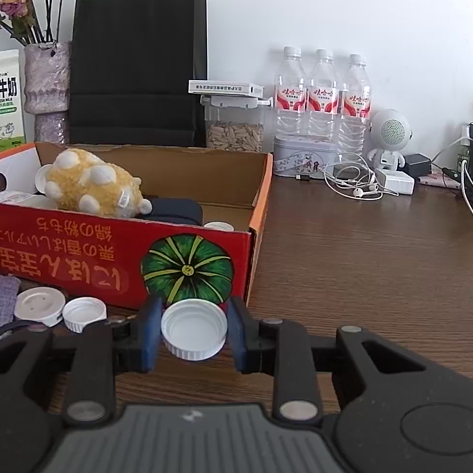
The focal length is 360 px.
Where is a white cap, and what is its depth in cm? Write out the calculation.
Position in the image: (194, 329)
Edges: (194, 298), (194, 361)
Size in pixels = 361 − 298 = 63 px
Real size ≈ 2.3 cm
Depth = focal length × real size / size in pixels = 360 × 2.3 / 63 = 13.1 cm
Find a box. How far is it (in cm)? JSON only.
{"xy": [76, 247], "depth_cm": 23.4}
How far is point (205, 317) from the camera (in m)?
0.129
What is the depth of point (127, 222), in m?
0.216
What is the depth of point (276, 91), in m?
0.623
